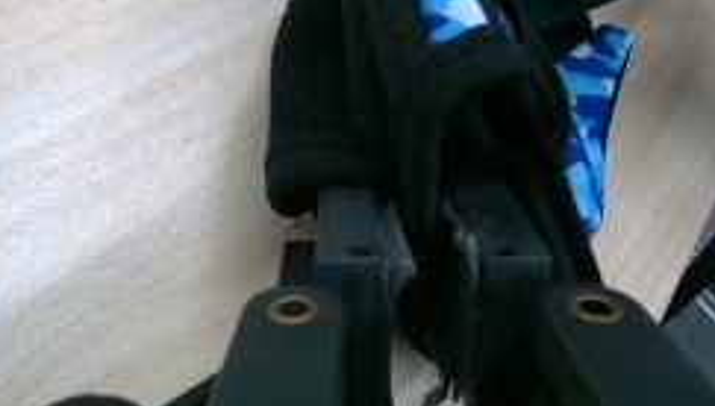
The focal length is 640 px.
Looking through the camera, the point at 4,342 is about 8.9 centimeters away.
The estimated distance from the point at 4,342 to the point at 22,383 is 0.6 centimeters.
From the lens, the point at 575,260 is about 8.8 centimeters away.
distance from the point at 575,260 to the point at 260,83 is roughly 7.1 centimeters
